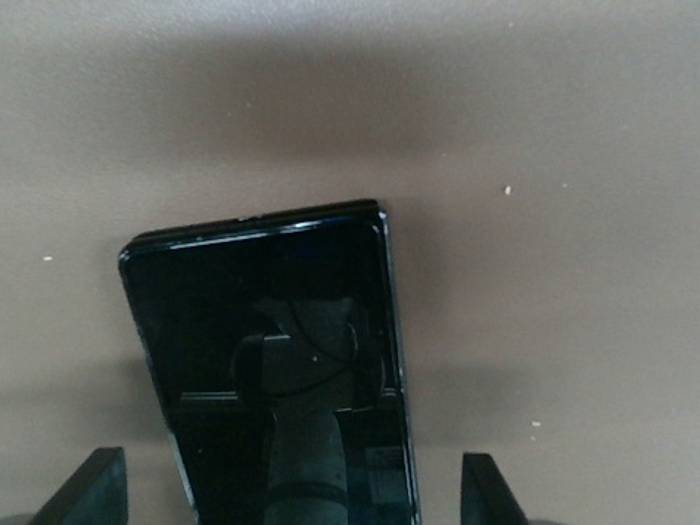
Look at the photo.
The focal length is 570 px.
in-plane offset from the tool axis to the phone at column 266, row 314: left by 9 mm, up by 45 mm
